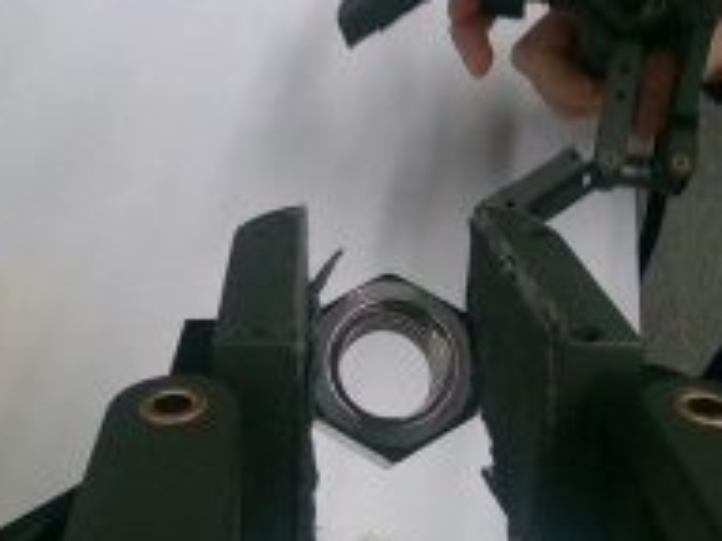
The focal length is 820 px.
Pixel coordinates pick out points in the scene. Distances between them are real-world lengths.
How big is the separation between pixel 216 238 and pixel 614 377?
29.6cm

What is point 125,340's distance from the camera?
0.329m

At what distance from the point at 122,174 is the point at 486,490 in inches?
8.17

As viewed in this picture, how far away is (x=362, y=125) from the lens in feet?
1.317

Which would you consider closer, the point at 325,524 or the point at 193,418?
the point at 193,418

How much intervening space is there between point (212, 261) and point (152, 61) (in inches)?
4.66

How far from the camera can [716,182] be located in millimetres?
1318

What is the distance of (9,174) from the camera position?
355mm

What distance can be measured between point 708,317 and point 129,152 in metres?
1.023

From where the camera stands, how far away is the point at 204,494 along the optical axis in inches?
2.40

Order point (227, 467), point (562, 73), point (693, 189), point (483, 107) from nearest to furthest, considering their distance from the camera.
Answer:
point (227, 467) < point (562, 73) < point (483, 107) < point (693, 189)

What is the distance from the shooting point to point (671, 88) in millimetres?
287

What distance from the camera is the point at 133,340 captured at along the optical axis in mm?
330

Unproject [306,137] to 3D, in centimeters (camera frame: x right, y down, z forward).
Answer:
(-2.7, -6.5, 39.3)

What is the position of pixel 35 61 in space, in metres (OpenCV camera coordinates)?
(-0.160, -0.102, 0.388)

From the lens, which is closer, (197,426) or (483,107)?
(197,426)

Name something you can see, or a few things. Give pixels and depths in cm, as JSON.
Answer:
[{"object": "dark grey hex nut", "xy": [389, 362], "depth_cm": 34.4}]

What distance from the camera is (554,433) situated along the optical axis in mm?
77
